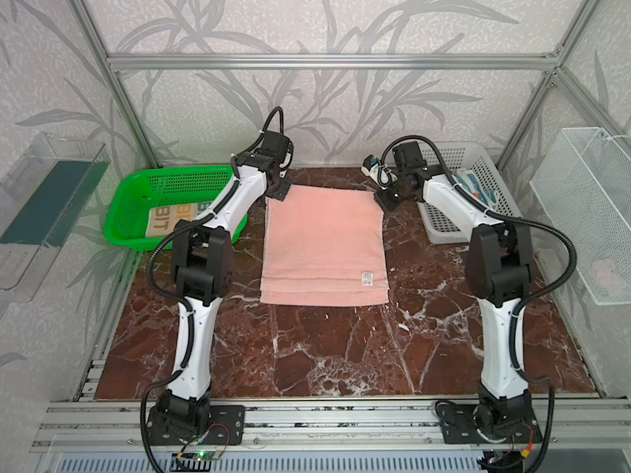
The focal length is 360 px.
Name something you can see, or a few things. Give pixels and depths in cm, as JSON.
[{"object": "aluminium cage frame", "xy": [118, 64], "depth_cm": 95.5}, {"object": "white wire mesh basket", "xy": [609, 242], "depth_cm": 80.7}]
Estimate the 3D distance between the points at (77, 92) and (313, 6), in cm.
61.1
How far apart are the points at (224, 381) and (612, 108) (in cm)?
108.0
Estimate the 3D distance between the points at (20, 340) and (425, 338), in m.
0.866
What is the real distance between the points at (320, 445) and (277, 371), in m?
0.170
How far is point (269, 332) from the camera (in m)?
0.882
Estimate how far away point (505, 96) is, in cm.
108.2
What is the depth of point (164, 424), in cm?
74.8
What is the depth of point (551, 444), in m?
0.727
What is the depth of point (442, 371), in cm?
83.5
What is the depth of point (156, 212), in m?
1.081
